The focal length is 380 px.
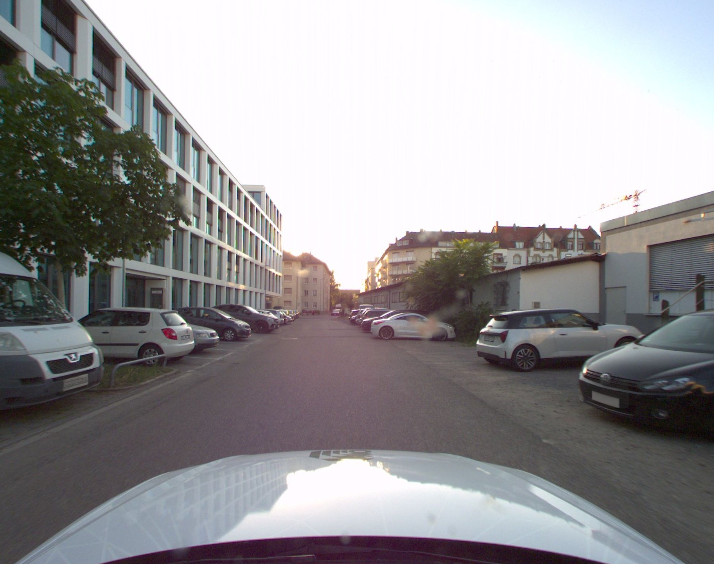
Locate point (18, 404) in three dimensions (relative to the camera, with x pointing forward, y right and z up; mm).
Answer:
(4546, -4381, -1557)

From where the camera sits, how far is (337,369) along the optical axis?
9.38 m

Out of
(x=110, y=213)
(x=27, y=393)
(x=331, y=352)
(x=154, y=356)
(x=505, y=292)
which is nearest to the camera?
(x=27, y=393)

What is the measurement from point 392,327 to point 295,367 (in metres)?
9.86

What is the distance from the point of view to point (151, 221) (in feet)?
29.0

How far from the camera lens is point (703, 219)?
12.9 metres

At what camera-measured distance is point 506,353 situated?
9.03m

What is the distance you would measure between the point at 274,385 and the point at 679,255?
14.4m

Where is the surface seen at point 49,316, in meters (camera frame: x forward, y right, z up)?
(5.54, -4.76, -0.53)

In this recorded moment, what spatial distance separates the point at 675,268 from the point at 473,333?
7768 mm

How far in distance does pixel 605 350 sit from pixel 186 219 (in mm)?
8619

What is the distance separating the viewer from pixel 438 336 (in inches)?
736

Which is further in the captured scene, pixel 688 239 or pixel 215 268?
pixel 215 268

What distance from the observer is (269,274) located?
53184mm

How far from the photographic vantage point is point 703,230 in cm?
1284

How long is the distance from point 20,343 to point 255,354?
7930mm

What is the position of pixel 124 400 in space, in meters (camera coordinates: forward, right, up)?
(5.90, -3.83, -1.92)

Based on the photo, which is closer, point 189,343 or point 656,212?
point 189,343

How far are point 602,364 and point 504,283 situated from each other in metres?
12.7

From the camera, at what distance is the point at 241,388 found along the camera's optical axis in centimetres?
704

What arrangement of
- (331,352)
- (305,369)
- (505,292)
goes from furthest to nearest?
(505,292), (331,352), (305,369)

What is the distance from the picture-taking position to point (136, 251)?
29.5ft

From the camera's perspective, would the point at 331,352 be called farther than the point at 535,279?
No
